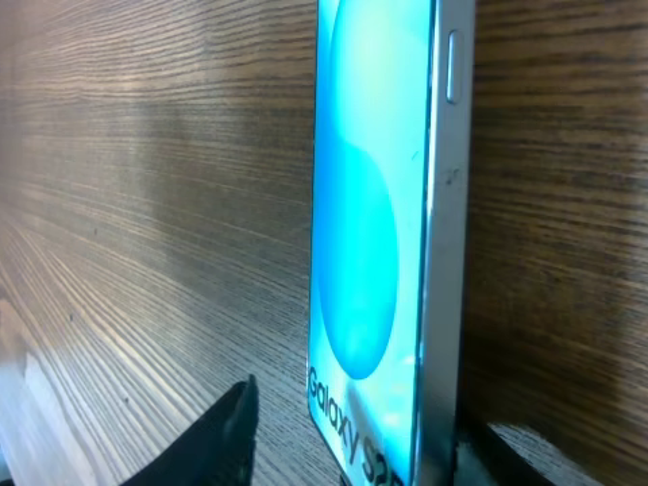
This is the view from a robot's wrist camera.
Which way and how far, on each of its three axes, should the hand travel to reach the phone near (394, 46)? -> I'd say 1.0 centimeters right, 7.0 centimeters up and 1.6 centimeters forward.
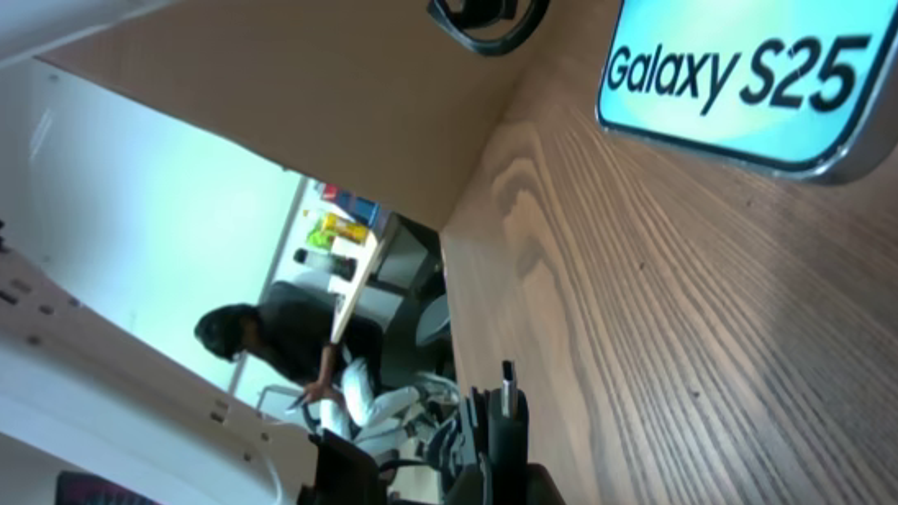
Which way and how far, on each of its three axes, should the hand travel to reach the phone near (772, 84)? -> I'd say 3.5 centimeters right, 6.7 centimeters up and 0.4 centimeters forward.
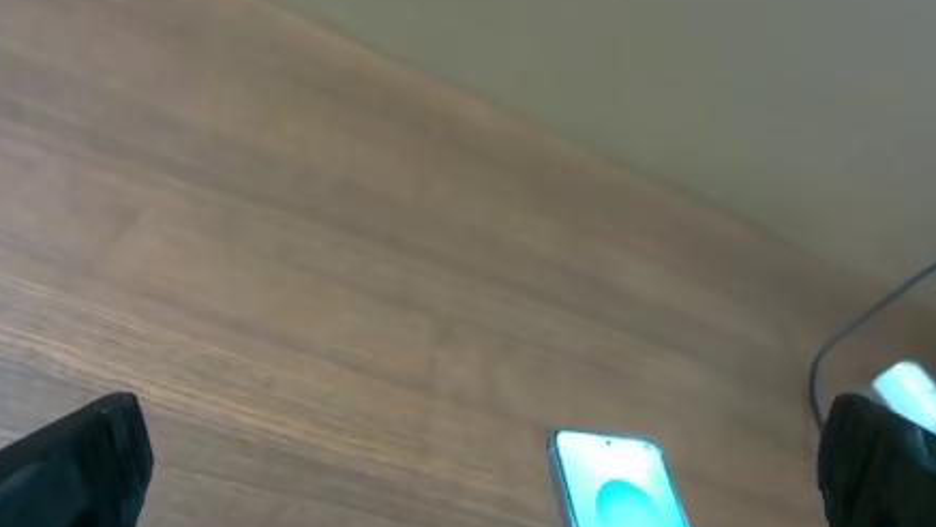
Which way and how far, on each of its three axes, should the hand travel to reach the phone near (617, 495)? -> I'd say 6.1 centimeters right, 21.5 centimeters down and 16.7 centimeters forward.
